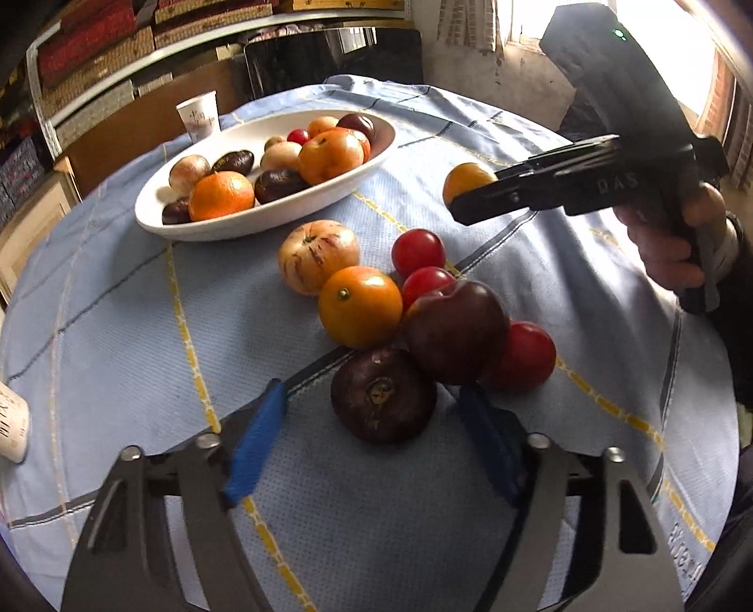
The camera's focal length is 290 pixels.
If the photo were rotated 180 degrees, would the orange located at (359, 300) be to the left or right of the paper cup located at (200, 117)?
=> Left.
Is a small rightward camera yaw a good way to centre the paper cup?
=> No.
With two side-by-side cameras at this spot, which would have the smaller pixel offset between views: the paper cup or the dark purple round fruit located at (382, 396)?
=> The paper cup.
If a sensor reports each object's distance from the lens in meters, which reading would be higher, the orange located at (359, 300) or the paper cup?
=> The paper cup.
